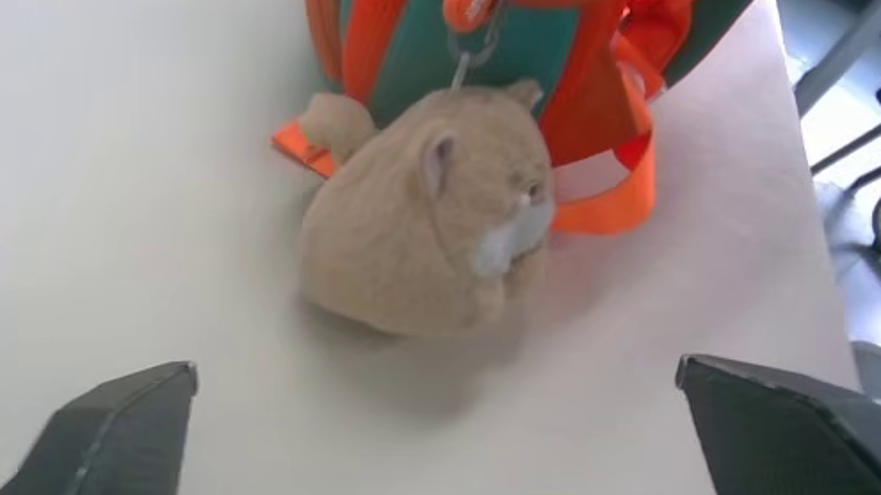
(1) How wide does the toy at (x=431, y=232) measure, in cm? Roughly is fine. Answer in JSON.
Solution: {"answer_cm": 7}
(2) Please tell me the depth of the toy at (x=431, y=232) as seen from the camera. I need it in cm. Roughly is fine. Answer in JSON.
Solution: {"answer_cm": 18}
